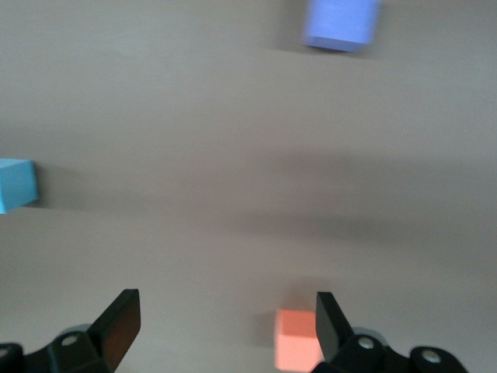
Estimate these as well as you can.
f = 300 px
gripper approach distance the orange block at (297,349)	251 millimetres
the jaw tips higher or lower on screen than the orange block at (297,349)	Higher
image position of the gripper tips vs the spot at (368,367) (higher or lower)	Higher
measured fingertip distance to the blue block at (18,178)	399 millimetres
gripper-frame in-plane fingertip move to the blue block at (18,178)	Left: 305 millimetres, then up: 44 millimetres
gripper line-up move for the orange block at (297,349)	Right: 83 millimetres, then down: 208 millimetres
